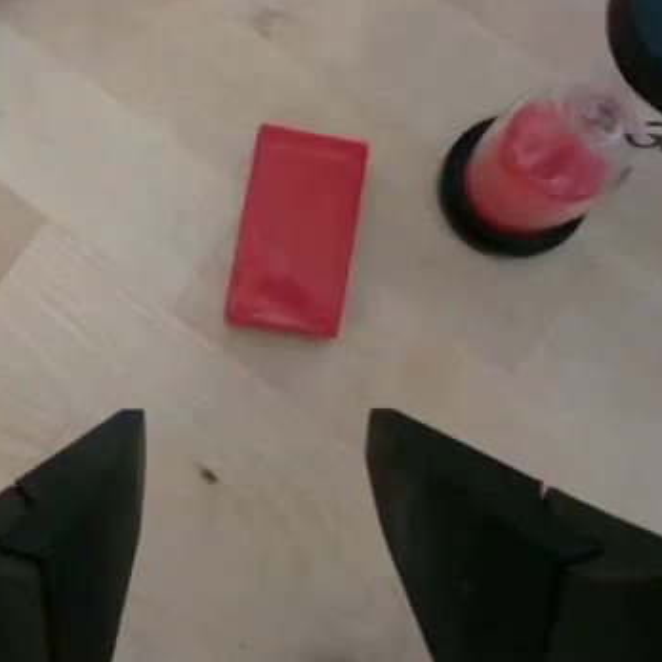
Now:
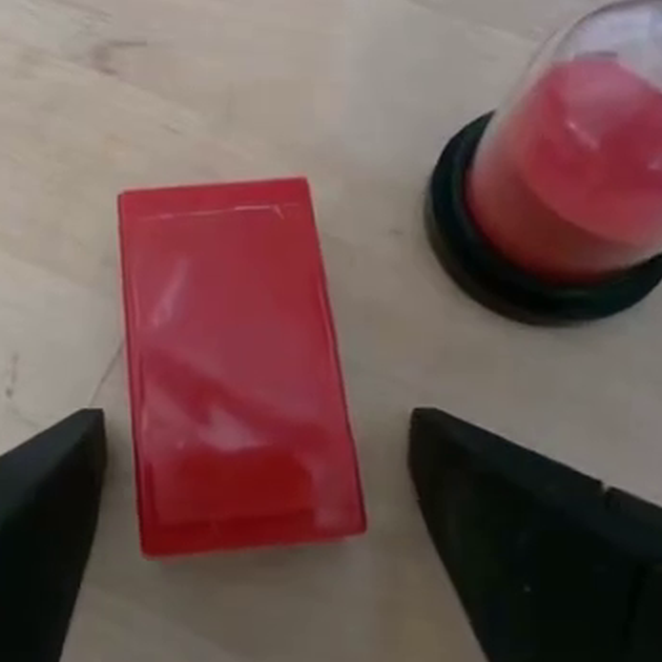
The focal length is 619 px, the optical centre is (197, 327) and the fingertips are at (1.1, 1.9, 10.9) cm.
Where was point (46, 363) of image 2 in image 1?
[198, 219]
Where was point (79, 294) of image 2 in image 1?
[223, 180]
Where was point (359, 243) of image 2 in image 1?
[394, 184]
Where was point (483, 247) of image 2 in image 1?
[464, 202]
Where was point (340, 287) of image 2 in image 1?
[371, 207]
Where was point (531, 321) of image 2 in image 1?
[480, 249]
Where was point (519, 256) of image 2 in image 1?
[480, 212]
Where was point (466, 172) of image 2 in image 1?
[469, 156]
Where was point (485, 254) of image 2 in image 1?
[464, 207]
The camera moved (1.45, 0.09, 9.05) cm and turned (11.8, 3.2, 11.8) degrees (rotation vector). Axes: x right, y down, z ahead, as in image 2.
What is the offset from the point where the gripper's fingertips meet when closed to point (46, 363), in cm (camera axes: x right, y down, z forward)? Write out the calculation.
Match in image 1: (198, 219)
Lens distortion: small
Without the rotation = (198, 219) rotated by (-11.8, -3.2, -11.8) degrees = (155, 352)
Disparity in x = 155 − 46 = 109 px
Pixels from centre = 155 − 197 = -42 px
Depth = (focal length × move right − pixels from centre × move ahead) ÷ disparity = (619 × 1.45 − (-42) × 9.05) ÷ 109 = (897.55 − (-380.1)) ÷ 109 = 1277.65 ÷ 109 = 11.7 cm
Right of the camera = (x − centre x) × depth ÷ focal length = (46 − 197) × 11.7 ÷ 619 = -2.9 cm
Down from the camera = (y − centre y) × depth ÷ focal length = (363 − 327) × 11.7 ÷ 619 = 0.7 cm
From the fingertips = (right, down, depth) − fingertips = (-2.9, 0.7, 11.7) − (1.1, 1.9, 10.9) = (-4.0, -1.2, 0.8) cm
Would closing now pinch that exact spot? maybe
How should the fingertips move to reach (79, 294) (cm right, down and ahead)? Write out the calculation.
Match in image 1: (223, 180)
Lens distortion: small
Without the rotation = (223, 180) rotated by (-11.8, -3.2, -11.8) degrees = (171, 311)
Disparity in x = 171 − 79 = 92 px
Pixels from centre = 171 − 197 = -26 px
Depth = (focal length × move right − pixels from centre × move ahead) ÷ disparity = (619 × 1.45 − (-26) × 9.05) ÷ 92 = (897.55 − (-235.3)) ÷ 92 = 1132.85 ÷ 92 = 12.3 cm
Right of the camera = (x − centre x) × depth ÷ focal length = (79 − 197) × 12.3 ÷ 619 = -2.3 cm
Down from the camera = (y − centre y) × depth ÷ focal length = (294 − 327) × 12.3 ÷ 619 = -0.7 cm
From the fingertips = (right, down, depth) − fingertips = (-2.3, -0.7, 12.3) − (1.1, 1.9, 10.9) = (-3.4, -2.6, 1.4) cm
Would closing now pinch that exact spot? no
